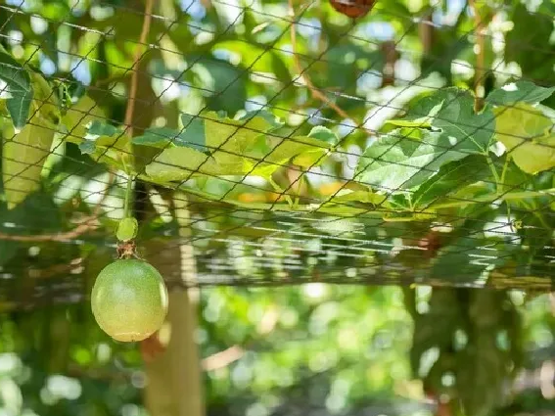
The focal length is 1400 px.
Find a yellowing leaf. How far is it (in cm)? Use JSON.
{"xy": [25, 160], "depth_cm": 114.8}
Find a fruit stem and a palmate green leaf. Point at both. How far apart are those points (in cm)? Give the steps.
Fruit stem: pixel (127, 198), depth ≈ 103.6 cm
Palmate green leaf: pixel (403, 159), depth ≈ 105.7 cm
Gap across the image ≈ 21.0 cm
Depth gap = 105.7 - 103.6 = 2.1 cm
Distance = sqrt(gap across the image^2 + depth gap^2) = sqrt(21.0^2 + 2.1^2) = 21.1 cm
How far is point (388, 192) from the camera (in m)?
1.06
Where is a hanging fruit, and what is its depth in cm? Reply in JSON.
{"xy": [128, 290], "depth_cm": 104.4}
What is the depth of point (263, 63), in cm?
160.9
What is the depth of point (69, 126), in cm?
112.0
